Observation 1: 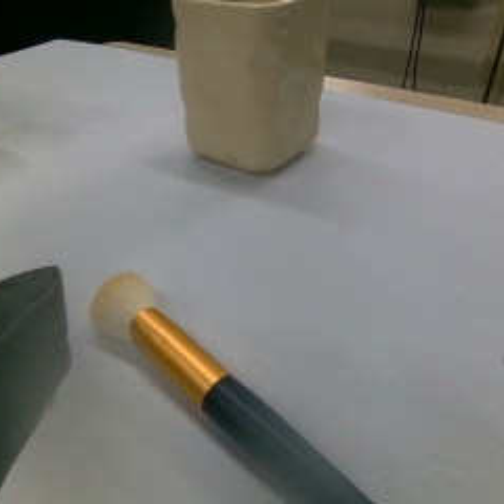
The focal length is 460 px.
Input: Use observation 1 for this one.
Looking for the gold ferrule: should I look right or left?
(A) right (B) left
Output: B
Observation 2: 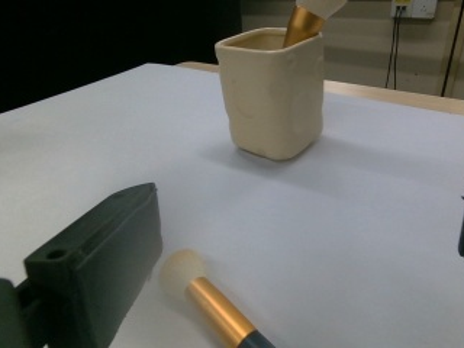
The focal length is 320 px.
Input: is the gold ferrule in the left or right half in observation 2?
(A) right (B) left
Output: A
